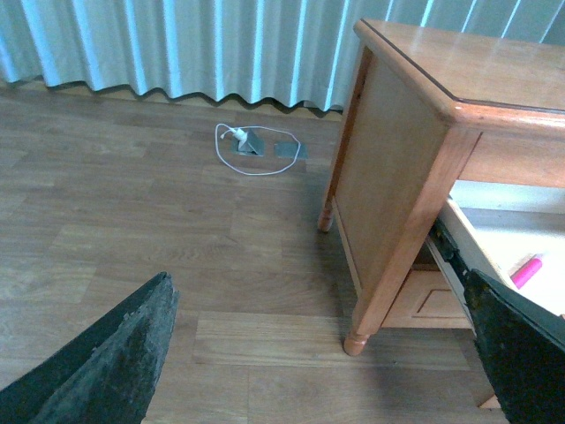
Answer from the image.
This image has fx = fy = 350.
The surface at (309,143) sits 1402 millimeters from the camera.
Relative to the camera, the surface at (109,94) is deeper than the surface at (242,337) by 806 millimeters.
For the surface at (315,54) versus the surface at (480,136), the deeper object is the surface at (315,54).
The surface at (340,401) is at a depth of 616 millimeters.
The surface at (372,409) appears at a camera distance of 611 millimeters.
